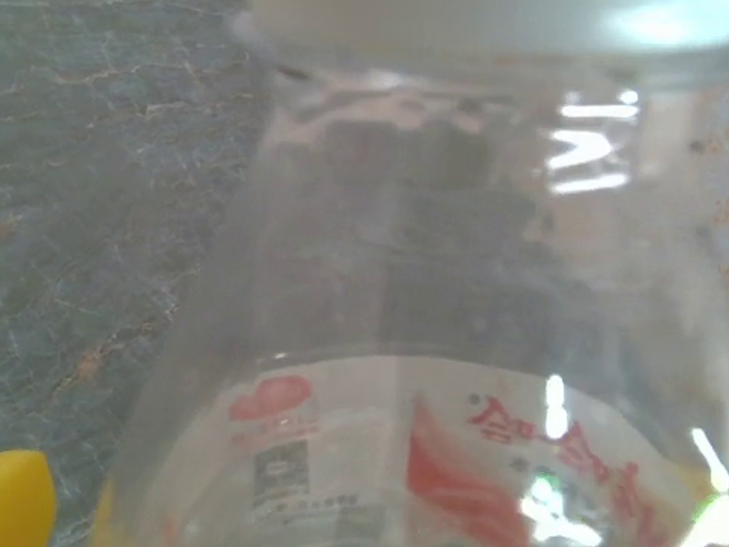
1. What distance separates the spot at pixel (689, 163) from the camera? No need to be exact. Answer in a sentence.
It's 0.66 metres away.
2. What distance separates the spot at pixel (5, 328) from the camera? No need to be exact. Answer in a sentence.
It's 0.32 metres away.
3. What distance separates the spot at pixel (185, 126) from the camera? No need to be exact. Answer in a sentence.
It's 0.46 metres away.
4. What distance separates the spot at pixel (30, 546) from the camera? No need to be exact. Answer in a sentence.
It's 0.09 metres away.
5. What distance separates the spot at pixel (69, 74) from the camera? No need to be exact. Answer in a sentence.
It's 0.42 metres away.
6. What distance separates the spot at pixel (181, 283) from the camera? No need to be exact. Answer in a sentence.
It's 0.40 metres away.
